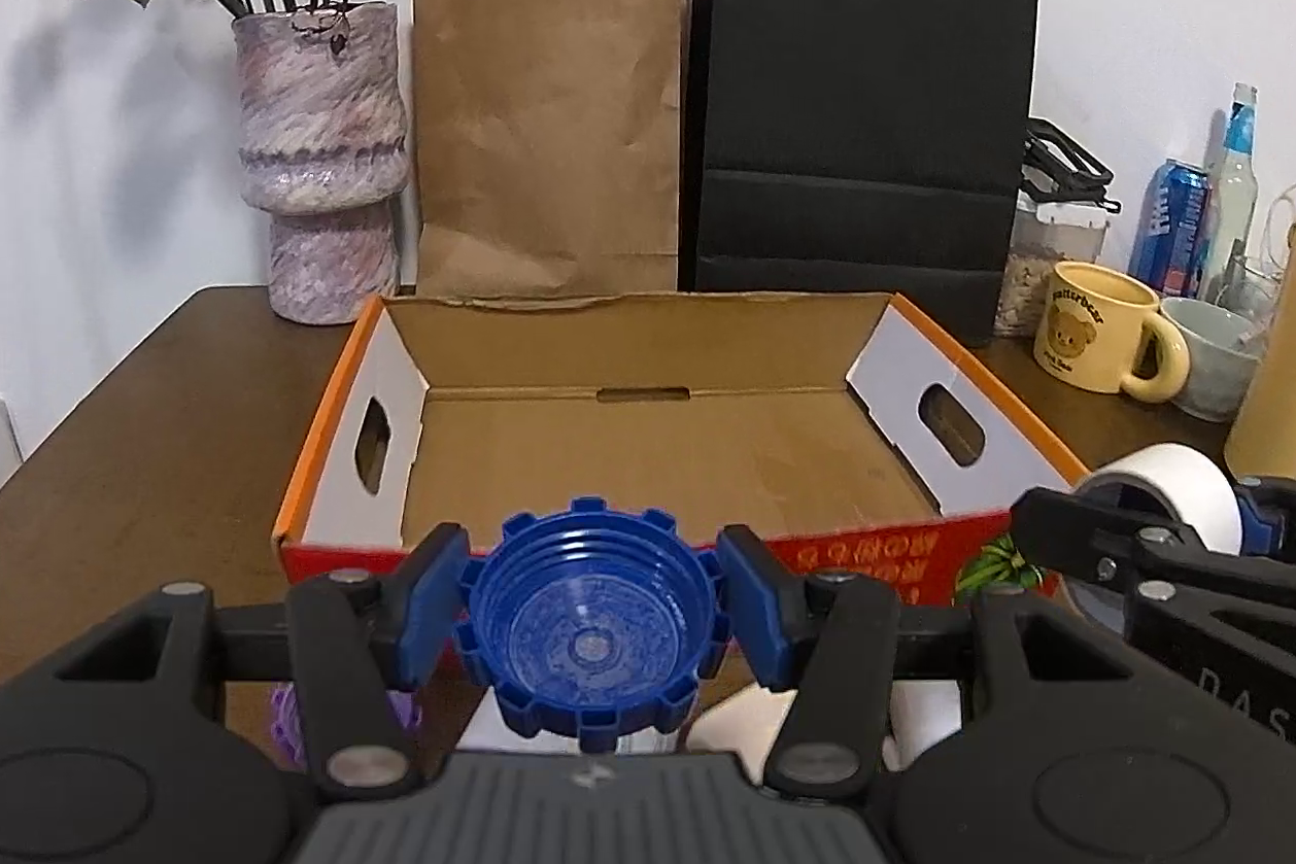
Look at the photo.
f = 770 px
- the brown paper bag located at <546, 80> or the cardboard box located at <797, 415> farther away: the brown paper bag
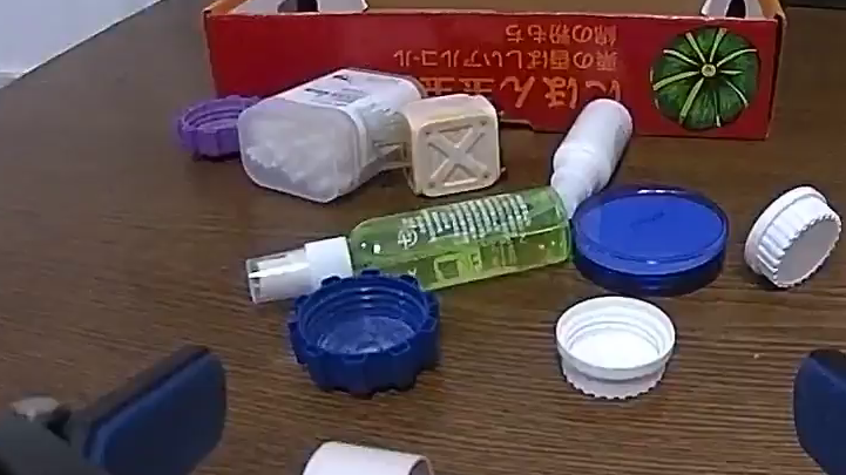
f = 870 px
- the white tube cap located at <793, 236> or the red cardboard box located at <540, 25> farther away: the red cardboard box
